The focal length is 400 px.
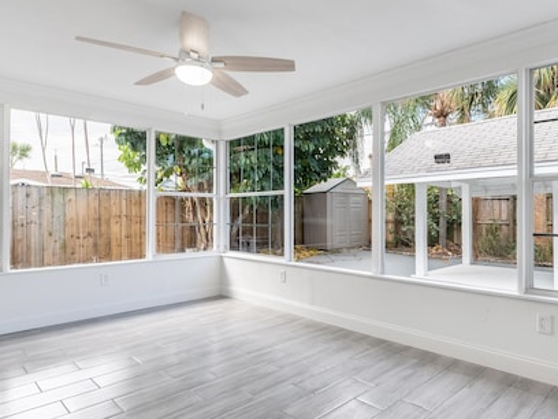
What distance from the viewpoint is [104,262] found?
4948 mm

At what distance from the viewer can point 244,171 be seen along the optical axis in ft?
18.4

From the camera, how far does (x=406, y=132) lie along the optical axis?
377 cm

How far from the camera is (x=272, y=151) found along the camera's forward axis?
16.9ft

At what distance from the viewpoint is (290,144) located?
4883 mm

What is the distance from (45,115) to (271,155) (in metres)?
2.50

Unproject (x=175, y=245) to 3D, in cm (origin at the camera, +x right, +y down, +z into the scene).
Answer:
(-136, 48, 554)

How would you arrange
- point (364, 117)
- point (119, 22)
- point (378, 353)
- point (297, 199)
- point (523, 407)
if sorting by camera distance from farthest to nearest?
point (297, 199)
point (364, 117)
point (378, 353)
point (119, 22)
point (523, 407)

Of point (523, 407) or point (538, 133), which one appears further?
point (538, 133)

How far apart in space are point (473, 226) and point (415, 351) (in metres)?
1.19

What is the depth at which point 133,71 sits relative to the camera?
381 cm

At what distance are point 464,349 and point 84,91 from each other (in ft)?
14.7

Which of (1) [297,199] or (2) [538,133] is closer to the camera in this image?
(2) [538,133]

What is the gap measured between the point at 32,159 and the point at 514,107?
15.4 ft

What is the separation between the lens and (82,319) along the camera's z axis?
456 cm

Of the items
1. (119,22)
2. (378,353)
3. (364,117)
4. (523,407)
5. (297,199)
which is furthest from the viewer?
(297,199)

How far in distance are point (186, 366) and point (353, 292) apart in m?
1.71

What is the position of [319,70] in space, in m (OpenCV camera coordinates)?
(0.38, -1.28, 3.67)

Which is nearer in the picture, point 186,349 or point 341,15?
point 341,15

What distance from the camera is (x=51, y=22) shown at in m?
2.85

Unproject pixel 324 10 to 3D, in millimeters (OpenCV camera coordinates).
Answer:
(302, -1278, 2559)

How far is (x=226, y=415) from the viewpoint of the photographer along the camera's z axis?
2.41 meters

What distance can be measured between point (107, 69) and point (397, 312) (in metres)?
3.43
